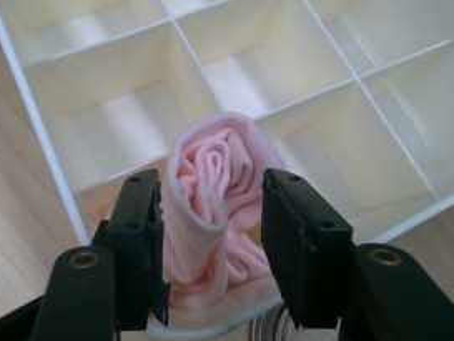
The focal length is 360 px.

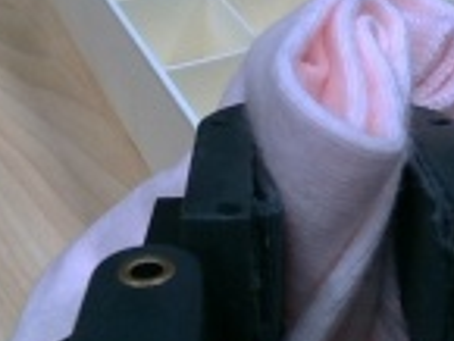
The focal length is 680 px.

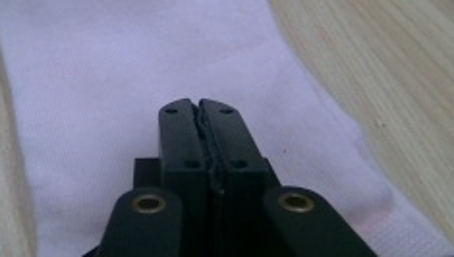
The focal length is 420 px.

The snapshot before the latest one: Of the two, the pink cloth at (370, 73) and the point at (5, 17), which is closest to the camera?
pink cloth at (370, 73)
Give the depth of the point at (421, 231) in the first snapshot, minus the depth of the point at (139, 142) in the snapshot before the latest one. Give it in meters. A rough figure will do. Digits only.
-0.11
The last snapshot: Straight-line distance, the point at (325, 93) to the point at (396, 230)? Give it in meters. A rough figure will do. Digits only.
0.04
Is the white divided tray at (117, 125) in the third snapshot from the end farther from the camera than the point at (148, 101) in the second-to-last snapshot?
no
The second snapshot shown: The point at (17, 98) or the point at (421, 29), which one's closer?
point at (421, 29)
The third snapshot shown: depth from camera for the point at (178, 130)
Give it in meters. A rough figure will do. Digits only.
0.09
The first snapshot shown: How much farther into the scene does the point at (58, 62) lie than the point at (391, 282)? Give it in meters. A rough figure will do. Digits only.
0.08
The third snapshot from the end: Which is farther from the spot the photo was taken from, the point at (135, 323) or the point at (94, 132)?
point at (94, 132)
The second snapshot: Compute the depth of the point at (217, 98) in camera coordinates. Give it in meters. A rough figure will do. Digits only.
0.32
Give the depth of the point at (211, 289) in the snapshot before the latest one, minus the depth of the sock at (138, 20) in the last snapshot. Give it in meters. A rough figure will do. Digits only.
-0.04
